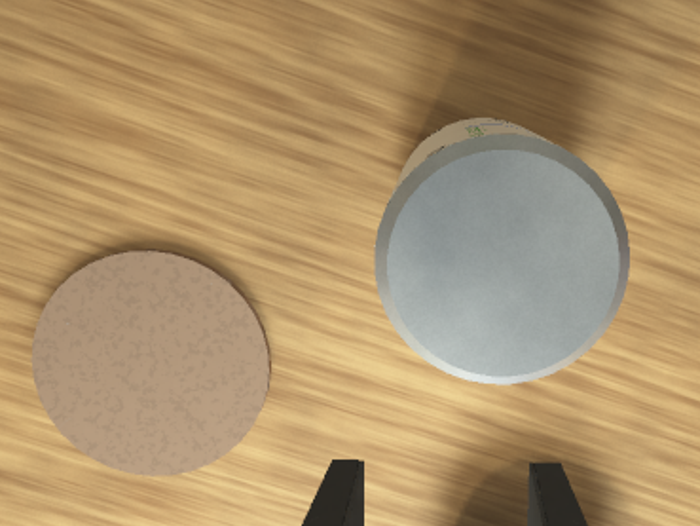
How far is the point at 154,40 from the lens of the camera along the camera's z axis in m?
0.310

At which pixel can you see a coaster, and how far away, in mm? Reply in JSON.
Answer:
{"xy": [150, 361], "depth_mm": 340}

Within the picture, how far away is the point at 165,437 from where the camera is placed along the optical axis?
34.8 centimetres

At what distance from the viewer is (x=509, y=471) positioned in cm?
33.7

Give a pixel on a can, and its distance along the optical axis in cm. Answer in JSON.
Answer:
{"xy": [499, 253], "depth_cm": 20.2}

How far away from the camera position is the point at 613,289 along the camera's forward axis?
0.201 metres

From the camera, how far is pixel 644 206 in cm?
30.1

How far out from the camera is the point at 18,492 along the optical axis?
367 mm

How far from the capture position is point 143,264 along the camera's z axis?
0.329 meters
